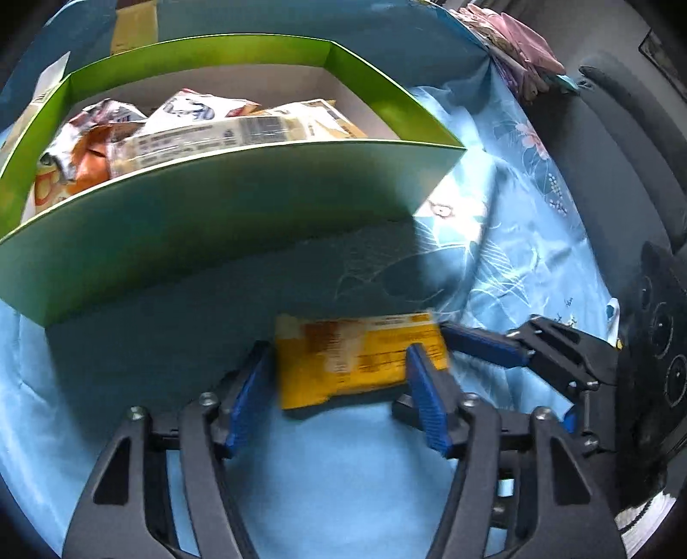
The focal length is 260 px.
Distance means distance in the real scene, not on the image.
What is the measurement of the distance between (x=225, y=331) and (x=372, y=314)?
77mm

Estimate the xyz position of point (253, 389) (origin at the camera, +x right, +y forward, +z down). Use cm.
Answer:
(-3.3, 8.6, 3.9)

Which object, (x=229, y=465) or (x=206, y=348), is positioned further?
(x=206, y=348)

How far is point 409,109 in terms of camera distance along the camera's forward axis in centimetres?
16.0

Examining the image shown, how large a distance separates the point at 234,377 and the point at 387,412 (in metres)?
0.077

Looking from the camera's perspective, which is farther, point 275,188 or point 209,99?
point 209,99

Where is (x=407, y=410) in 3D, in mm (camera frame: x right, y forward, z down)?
(29, 108, 59)

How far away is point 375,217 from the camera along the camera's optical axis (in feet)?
0.549

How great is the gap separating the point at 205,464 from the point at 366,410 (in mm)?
85

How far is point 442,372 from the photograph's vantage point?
3.78 inches

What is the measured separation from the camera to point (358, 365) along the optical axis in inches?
4.79

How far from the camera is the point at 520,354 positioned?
0.120 meters

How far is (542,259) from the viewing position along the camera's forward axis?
0.258 m

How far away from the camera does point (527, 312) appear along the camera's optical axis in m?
0.194

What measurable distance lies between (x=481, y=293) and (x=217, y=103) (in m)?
0.230

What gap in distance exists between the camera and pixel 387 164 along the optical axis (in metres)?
0.120

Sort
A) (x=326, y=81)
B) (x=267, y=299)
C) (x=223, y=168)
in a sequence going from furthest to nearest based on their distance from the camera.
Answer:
(x=326, y=81) > (x=267, y=299) > (x=223, y=168)

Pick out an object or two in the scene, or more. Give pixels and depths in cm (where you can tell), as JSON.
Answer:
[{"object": "white carton", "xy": [47, 81]}, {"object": "dark seat", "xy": [622, 150]}, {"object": "yellow snack packet", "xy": [356, 361], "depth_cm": 12.2}, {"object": "green box", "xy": [214, 224], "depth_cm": 9.8}]
